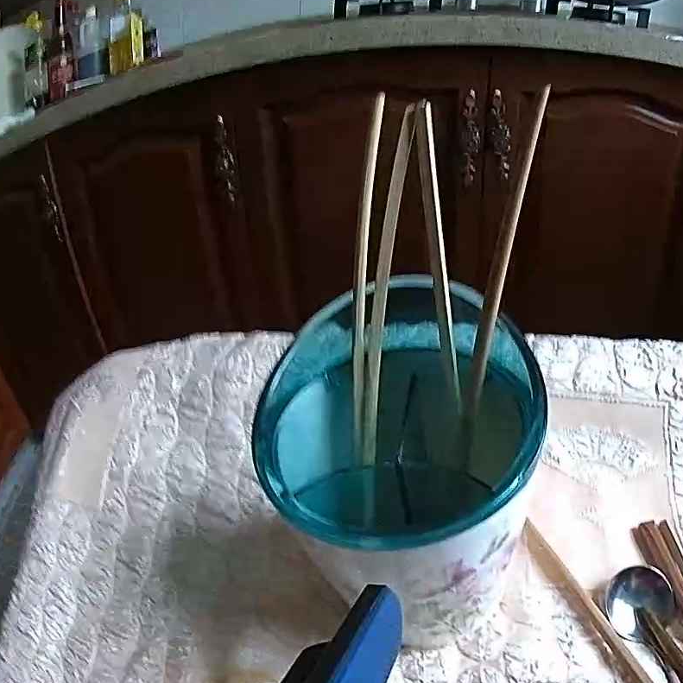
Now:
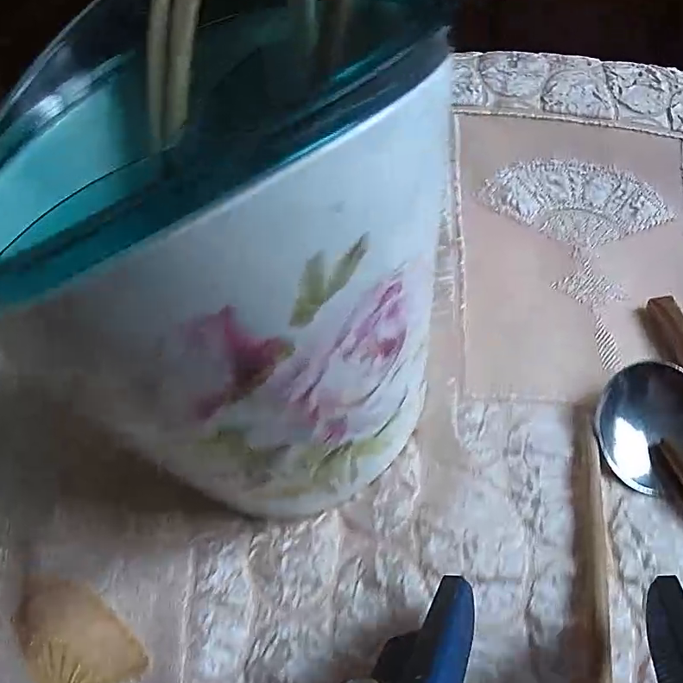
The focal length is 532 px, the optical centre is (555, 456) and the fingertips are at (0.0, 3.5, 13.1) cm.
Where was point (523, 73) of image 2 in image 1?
[561, 360]
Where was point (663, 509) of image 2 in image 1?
[642, 649]
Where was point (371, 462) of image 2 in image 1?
[479, 619]
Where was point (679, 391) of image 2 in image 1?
[654, 583]
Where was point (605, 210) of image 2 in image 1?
[613, 461]
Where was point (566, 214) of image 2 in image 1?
[588, 465]
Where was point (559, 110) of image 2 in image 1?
[584, 391]
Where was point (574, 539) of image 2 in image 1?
[590, 663]
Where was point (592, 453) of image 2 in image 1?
[602, 617]
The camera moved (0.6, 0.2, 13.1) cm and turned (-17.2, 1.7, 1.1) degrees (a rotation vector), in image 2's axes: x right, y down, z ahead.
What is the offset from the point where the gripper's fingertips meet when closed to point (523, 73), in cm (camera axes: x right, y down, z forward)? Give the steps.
In image 1: (561, 360)
Lens distortion: too large to triangulate
Estimated depth ≈ 18.9 cm
Right of the camera ≈ -1.4 cm
Down from the camera ≈ -16.8 cm
Offset = (right, down, depth) − fingertips = (-1.4, -16.8, 18.9) − (0.0, 3.5, 13.1) = (-1.4, -20.3, 5.8) cm
Between the fingers? no
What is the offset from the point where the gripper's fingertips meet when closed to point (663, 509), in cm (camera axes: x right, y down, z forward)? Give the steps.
In image 1: (642, 649)
Lens distortion: too large to triangulate
Estimated depth ≈ 15.9 cm
Right of the camera = (x − centre x) × depth ÷ focal length = (663 − 555) × 15.9 ÷ 532 = 3.2 cm
Down from the camera = (y − centre y) × depth ÷ focal length = (509 − 456) × 15.9 ÷ 532 = 1.6 cm
Offset = (right, down, depth) − fingertips = (3.2, 1.6, 15.9) − (0.0, 3.5, 13.1) = (3.2, -1.9, 2.8) cm
Between the fingers? no
